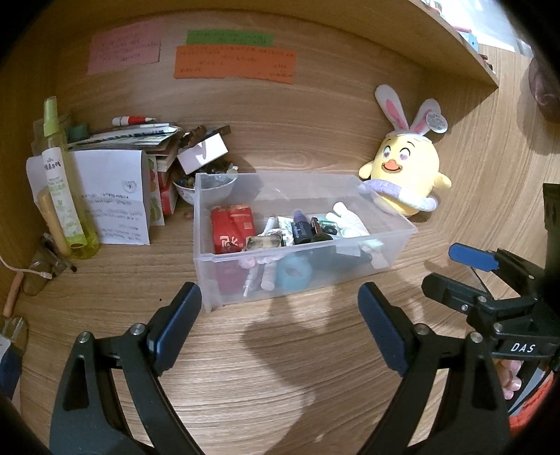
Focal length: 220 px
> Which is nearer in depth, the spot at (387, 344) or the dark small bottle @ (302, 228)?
The spot at (387, 344).
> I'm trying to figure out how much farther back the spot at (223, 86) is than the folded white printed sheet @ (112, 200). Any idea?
3.4 inches.
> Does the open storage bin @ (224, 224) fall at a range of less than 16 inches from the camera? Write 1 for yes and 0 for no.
1
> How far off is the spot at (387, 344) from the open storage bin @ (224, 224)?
9.4 inches.
